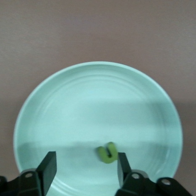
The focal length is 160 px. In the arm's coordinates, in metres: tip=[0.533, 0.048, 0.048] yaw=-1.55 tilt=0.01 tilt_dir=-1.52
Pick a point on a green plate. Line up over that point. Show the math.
Green plate: at (97, 101)
Spot straight below the gripper: (89, 143)
Error right in the picture ≈ 0.011 m
Error up in the picture ≈ 0.055 m
Picture right, in the arm's axes = (cos(yaw), sin(yaw)) = (cos(-1.55), sin(-1.55)) = (0.021, -1.000)
Picture up, in the arm's axes = (-sin(yaw), cos(yaw)) = (1.000, 0.021)
Move = error right × picture right + error up × picture up = 0.011 × (0.021, -1.000) + 0.055 × (1.000, 0.021) = (0.055, -0.010) m
New position = tip + move = (0.533, 0.048) + (0.055, -0.010) = (0.588, 0.038) m
Length of the move = √(0.055² + (-0.010)²) = 0.056 m
Already lined up (within 0.02 m)? 0.056 ≥ 0.02, so no
